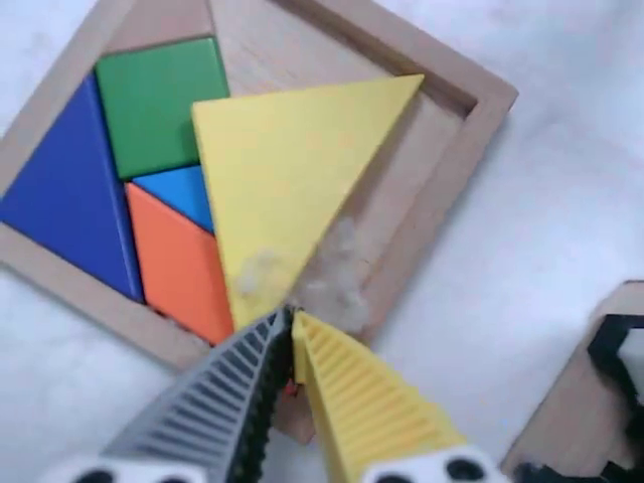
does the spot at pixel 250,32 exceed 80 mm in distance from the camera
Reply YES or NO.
YES
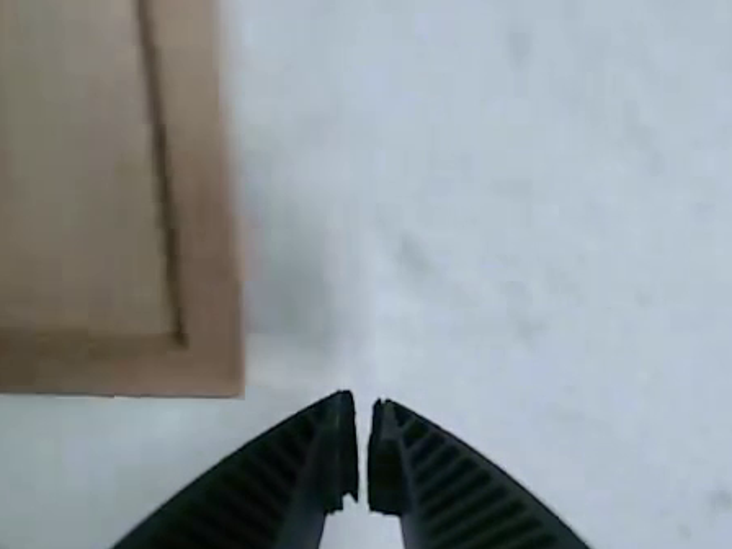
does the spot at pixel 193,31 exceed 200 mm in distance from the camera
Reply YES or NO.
NO
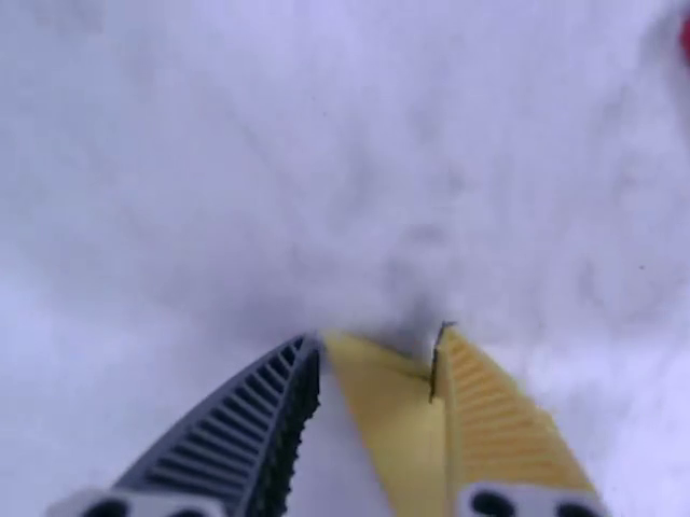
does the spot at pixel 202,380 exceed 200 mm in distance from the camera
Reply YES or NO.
NO
